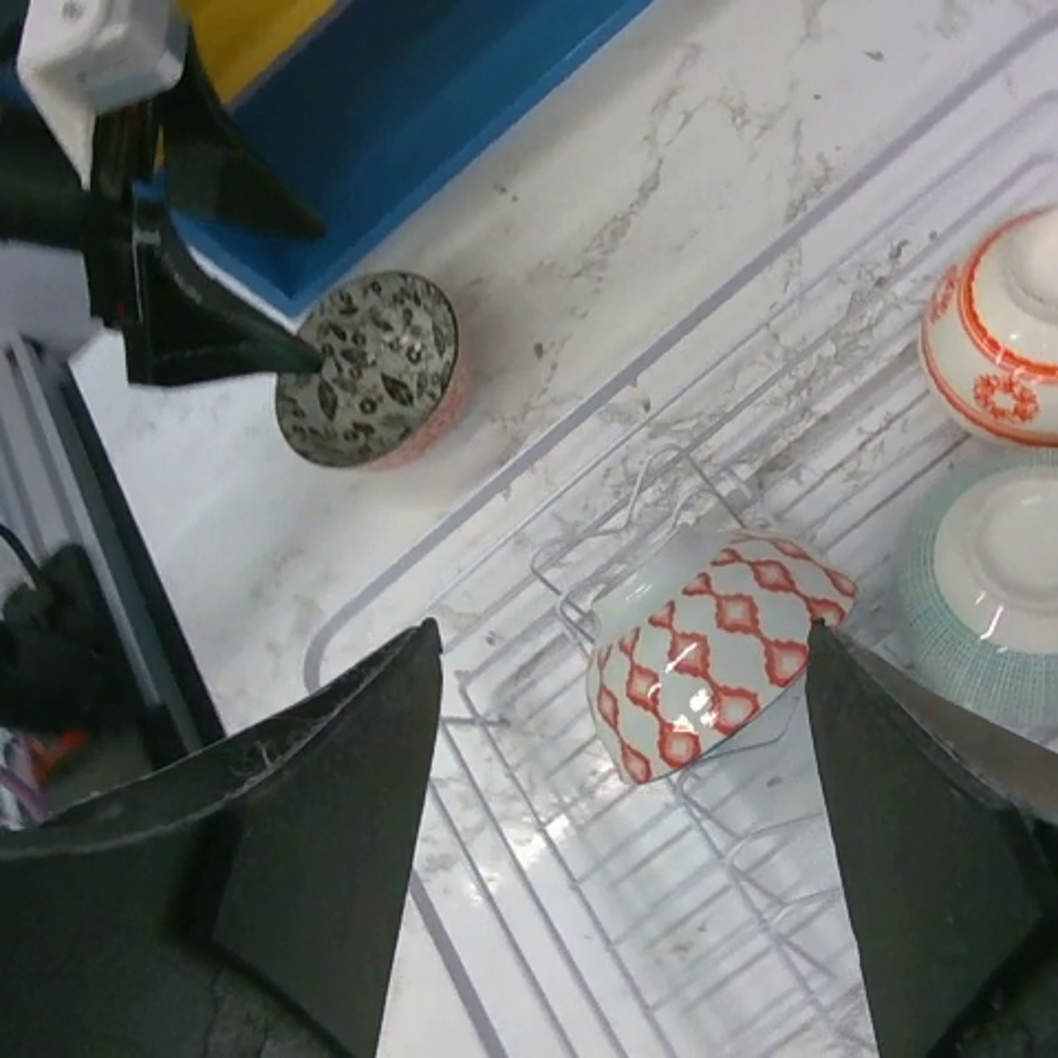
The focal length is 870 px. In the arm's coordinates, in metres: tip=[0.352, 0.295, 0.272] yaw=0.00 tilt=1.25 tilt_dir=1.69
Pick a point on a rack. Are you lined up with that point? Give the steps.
Rack: at (668, 920)
Spot straight below the gripper: (827, 775)
Gap right in the picture ≈ -0.075 m
Gap up in the picture ≈ -0.060 m
Picture right, in the arm's axes = (cos(yaw), sin(yaw)) = (cos(0.00), sin(0.00)) = (1.000, 0.000)
Picture up, in the arm's axes = (-sin(yaw), cos(yaw)) = (0.000, 1.000)
Move = gap right * picture right + gap up * picture up = -0.075 * (1.000, 0.000) + (-0.060) * (0.000, 1.000) = (-0.075, -0.060) m
Target = tip + move = (0.352, 0.295) + (-0.075, -0.060) = (0.277, 0.235) m
Distance to move = sqrt((-0.075)^2 + (-0.060)^2) = 0.096 m
Lined up (within 0.02 m)? 0.096 >= 0.02, so no
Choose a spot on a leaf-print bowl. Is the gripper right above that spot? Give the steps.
Leaf-print bowl: at (389, 391)
Spot straight below the gripper: (827, 775)
Gap right in the picture ≈ -0.236 m
Gap up in the picture ≈ 0.228 m
Picture right, in the arm's axes = (cos(yaw), sin(yaw)) = (cos(0.00), sin(0.00)) = (1.000, 0.000)
Picture up, in the arm's axes = (-sin(yaw), cos(yaw)) = (0.000, 1.000)
Move = gap right * picture right + gap up * picture up = -0.236 * (1.000, 0.000) + 0.228 * (0.000, 1.000) = (-0.236, 0.228) m
Target = tip + move = (0.352, 0.295) + (-0.236, 0.228) = (0.116, 0.523) m
Distance to move = sqrt((-0.236)^2 + 0.228^2) = 0.328 m
Lined up (within 0.02 m)? 0.328 >= 0.02, so no
